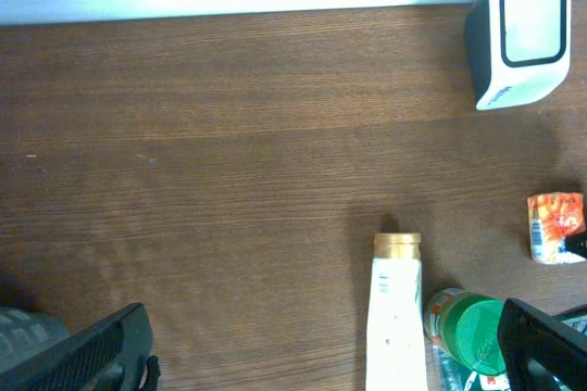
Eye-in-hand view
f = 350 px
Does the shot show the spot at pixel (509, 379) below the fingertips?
Yes.

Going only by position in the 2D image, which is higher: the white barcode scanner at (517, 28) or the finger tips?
The white barcode scanner at (517, 28).

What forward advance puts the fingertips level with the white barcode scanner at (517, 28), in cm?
32.6 centimeters.

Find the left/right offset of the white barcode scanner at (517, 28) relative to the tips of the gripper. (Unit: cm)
Right: 19.5 centimeters.

